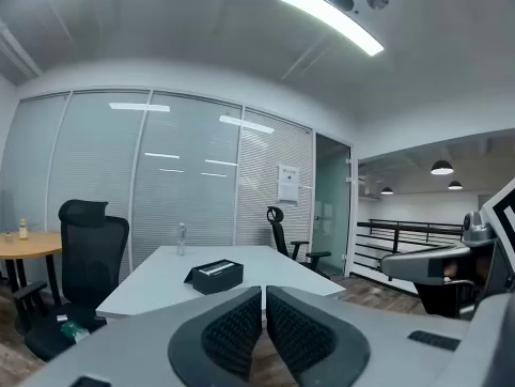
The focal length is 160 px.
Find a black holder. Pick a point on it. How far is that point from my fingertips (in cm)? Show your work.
Where the fingertips would meet: at (273, 284), depth ≈ 11.0 cm
Black holder: at (227, 279), depth ≈ 64.5 cm
Forward = object depth - fingertip depth = 64.5 - 11.0 = 53.5 cm
Right of the fingertips ≈ -16.0 cm
Down from the fingertips ≈ 24.1 cm
Straight-line distance = √(forward² + right² + down²) = √(53.5² + (-16.0)² + 24.1²) = 60.8 cm
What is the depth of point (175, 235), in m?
1.528
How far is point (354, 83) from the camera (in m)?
2.429
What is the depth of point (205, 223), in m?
1.651
